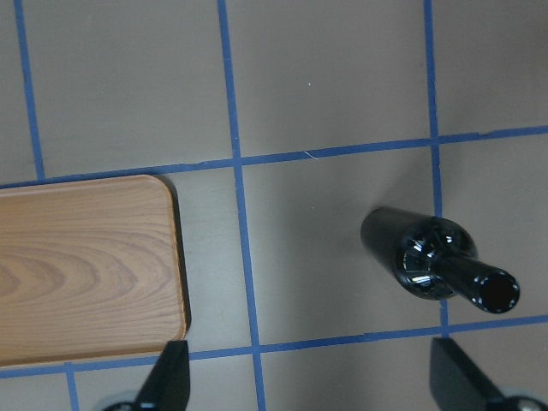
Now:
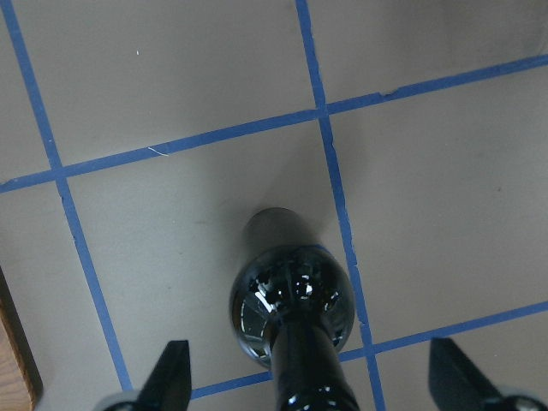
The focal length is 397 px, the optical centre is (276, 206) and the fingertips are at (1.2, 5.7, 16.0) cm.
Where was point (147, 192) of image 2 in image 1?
[297, 183]
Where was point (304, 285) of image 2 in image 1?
[448, 240]
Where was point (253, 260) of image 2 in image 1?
[404, 229]
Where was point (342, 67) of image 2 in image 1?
[453, 111]
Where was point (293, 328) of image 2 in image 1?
[453, 259]
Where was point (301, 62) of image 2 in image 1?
[424, 105]
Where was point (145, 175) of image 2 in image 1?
[298, 171]
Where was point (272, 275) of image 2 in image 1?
[424, 235]
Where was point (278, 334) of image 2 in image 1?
[441, 265]
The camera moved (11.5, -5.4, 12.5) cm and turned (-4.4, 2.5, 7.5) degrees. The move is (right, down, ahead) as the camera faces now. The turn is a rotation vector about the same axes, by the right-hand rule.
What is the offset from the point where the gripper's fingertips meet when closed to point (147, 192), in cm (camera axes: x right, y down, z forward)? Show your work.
In image 1: (297, 183)
Lens distortion: small
Without the rotation = (297, 183) rotated by (4.4, -2.5, -7.5) degrees = (275, 151)
Shift in x = 275 − 147 = 128 px
Pixels from centre = 275 − 276 = -1 px
Depth = (focal length × move right − pixels from centre × move ahead) / shift = (397 × 11.5 − (-1) × 12.5) / 128 = (4565.5 − (-12.5)) / 128 = 4578 / 128 = 35.8 cm
Right of the camera = (x − centre x) × depth / focal length = (147 − 276) × 35.8 / 397 = -11.6 cm
Down from the camera = (y − centre y) × depth / focal length = (192 − 206) × 35.8 / 397 = -1.3 cm
From the fingertips = (right, down, depth) − fingertips = (-11.6, -1.3, 35.8) − (1.2, 5.7, 16.0) = (-12.8, -7.0, 19.8) cm
If I closed now, would that point be between the fingertips? no
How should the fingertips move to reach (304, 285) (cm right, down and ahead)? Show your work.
In image 1: (448, 240)
Lens distortion: small
Without the rotation = (448, 240) rotated by (4.4, -2.5, -7.5) degrees = (429, 188)
Shift in x = 429 − 304 = 125 px
Pixels from centre = 429 − 276 = 153 px
Depth = (focal length × move right − pixels from centre × move ahead) / shift = (397 × 11.5 − 153 × 12.5) / 125 = (4565.5 − 1912.5) / 125 = 2653 / 125 = 21.2 cm
Right of the camera = (x − centre x) × depth / focal length = (304 − 276) × 21.2 / 397 = 1.5 cm
Down from the camera = (y − centre y) × depth / focal length = (285 − 206) × 21.2 / 397 = 4.2 cm
From the fingertips = (right, down, depth) − fingertips = (1.5, 4.2, 21.2) − (1.2, 5.7, 16.0) = (0.3, -1.5, 5.2) cm
If I closed now, would that point be between the fingertips? no
